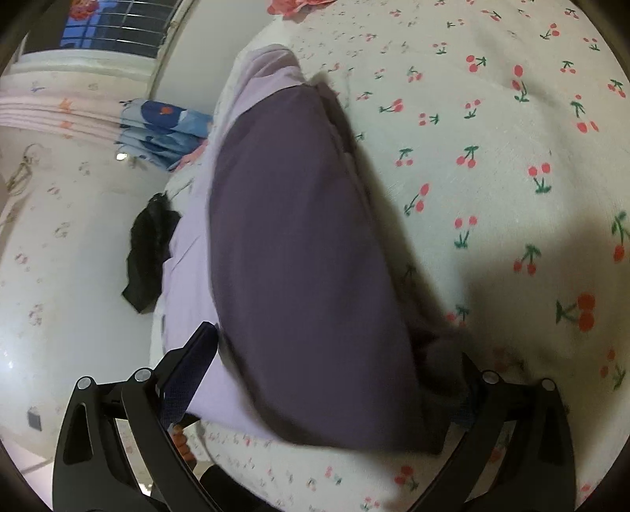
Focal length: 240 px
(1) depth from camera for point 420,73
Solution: 9.1 cm.
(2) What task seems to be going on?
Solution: Folding a piece of fabric
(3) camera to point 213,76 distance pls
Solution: 76.8 cm.
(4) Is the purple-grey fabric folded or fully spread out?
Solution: It is folded over on itself.
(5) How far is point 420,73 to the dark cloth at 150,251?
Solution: 108.8 cm.
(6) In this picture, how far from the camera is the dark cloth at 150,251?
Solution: 87.3 cm.
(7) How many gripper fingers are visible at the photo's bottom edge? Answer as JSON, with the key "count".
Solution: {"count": 2}
